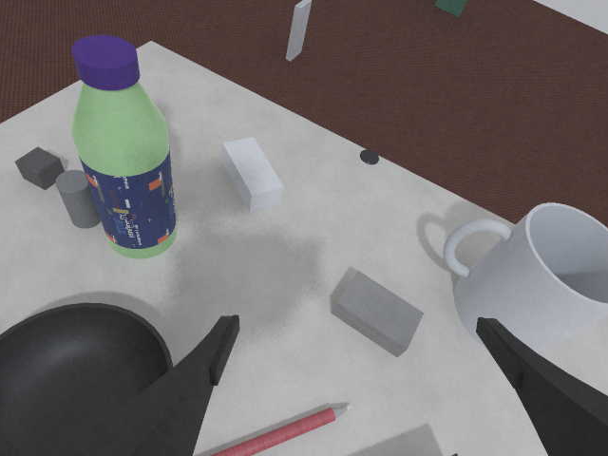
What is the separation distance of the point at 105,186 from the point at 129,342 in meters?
0.105

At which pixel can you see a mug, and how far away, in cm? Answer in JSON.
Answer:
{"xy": [529, 283], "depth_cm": 27.5}

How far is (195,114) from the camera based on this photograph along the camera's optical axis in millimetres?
436

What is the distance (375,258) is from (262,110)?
0.223 metres

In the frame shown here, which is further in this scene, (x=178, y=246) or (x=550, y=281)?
(x=178, y=246)

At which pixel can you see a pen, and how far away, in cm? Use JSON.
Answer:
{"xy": [284, 433], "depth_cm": 26.1}

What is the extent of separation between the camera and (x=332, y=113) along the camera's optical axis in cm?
193.6

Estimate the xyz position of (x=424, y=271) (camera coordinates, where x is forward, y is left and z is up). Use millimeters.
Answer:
(374, -116, -42)

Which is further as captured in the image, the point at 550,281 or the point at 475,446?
the point at 475,446

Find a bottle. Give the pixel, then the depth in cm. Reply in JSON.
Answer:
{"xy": [123, 148], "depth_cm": 23.3}

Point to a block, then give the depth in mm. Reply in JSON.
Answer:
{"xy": [378, 313], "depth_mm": 313}

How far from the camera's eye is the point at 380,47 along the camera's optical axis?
242.7 centimetres

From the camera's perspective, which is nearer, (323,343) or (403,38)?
(323,343)

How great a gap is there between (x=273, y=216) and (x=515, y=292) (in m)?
0.216

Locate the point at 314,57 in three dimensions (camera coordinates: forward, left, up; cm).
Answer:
(220.1, -6.4, 95.5)

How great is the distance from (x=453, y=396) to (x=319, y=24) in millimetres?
2547

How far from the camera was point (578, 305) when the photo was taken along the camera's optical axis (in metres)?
0.258

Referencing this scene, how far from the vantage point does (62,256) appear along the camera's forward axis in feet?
1.027

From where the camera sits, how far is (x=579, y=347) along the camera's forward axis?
1.173 feet

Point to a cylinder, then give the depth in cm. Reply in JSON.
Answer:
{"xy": [78, 199], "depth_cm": 30.1}

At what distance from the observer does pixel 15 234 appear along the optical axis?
31.6 cm

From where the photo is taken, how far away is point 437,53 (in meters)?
2.548

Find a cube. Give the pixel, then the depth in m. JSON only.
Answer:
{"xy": [40, 167], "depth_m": 0.330}
